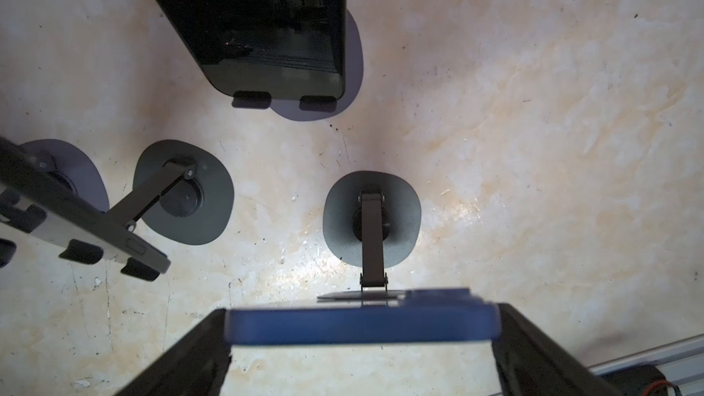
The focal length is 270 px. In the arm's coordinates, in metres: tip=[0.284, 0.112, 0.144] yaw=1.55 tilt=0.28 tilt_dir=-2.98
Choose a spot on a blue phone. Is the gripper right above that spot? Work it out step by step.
Blue phone: at (359, 325)
Where the gripper would land: (366, 218)
Gap right in the image ≈ 0.002 m
Gap up in the image ≈ 0.024 m, ignoring height (the point only appears below the landing spot because of the viewpoint)
Image right, in the arm's axes = (cos(yaw), sin(yaw)) = (cos(1.55), sin(1.55)) = (0.021, 1.000)
Image up, in the arm's axes = (-sin(yaw), cos(yaw)) = (-1.000, 0.021)
Move = gap right × image right + gap up × image up = 0.002 × (0.021, 1.000) + 0.024 × (-1.000, 0.021) = (-0.024, 0.003) m
Goal = tip + move = (0.284, 0.112) + (-0.024, 0.003) = (0.260, 0.115) m
Length of the move = √((-0.024)² + 0.003²) = 0.024 m
Lined up (within 0.02 m)? 0.024 ≥ 0.02, so no
